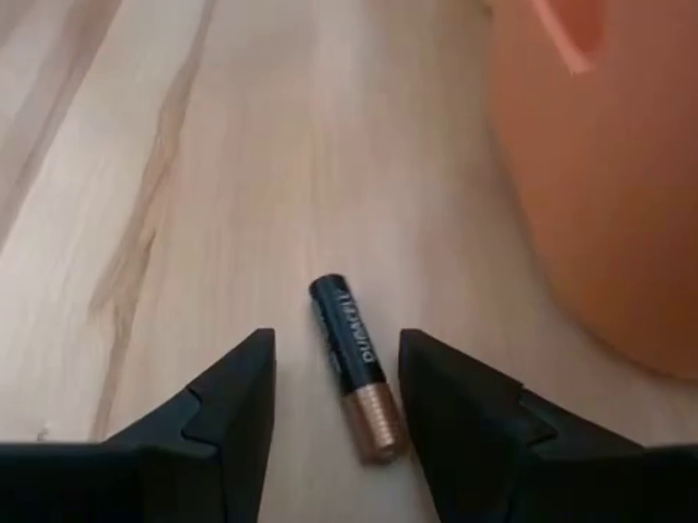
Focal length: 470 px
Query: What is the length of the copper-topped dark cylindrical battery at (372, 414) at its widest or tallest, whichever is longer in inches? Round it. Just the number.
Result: 2
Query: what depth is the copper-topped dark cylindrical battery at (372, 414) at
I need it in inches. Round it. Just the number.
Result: 4
